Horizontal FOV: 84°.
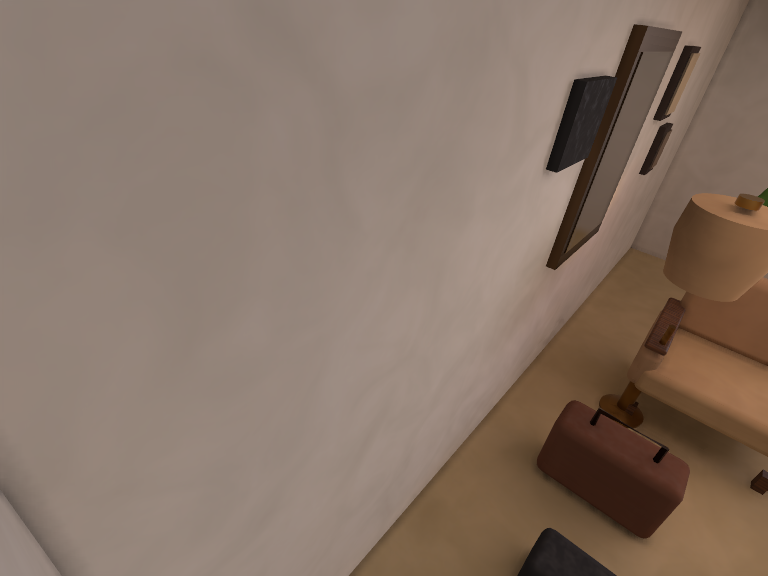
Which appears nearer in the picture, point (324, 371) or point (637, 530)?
point (324, 371)

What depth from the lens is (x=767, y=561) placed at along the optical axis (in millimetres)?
2486

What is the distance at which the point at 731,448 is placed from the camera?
124.12 inches

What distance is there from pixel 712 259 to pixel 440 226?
1.955 metres

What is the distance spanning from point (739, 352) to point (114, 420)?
13.269ft

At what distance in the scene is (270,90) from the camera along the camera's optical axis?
0.669 meters

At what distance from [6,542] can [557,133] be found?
6.281 ft

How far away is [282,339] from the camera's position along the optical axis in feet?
3.146

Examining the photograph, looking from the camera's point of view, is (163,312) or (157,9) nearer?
(157,9)

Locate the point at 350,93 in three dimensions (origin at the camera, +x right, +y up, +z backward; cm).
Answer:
(-6.3, 36.4, -79.8)

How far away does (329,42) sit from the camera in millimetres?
714

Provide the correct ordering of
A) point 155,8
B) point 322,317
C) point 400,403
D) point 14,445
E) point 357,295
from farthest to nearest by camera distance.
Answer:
point 400,403
point 357,295
point 322,317
point 14,445
point 155,8

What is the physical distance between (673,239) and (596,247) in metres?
1.131

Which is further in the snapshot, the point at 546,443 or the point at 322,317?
the point at 546,443

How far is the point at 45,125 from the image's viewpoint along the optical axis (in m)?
0.476

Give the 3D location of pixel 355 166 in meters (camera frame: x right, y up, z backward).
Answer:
(-0.060, 0.255, -0.896)

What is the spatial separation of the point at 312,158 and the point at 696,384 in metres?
3.241

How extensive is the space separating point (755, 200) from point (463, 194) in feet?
6.695

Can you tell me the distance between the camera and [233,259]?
2.483ft

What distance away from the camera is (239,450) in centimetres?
101.6

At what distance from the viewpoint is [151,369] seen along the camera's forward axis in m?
0.725

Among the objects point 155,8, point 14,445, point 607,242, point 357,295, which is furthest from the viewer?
point 607,242

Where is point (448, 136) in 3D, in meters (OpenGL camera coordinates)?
(0.170, 0.398, -1.121)
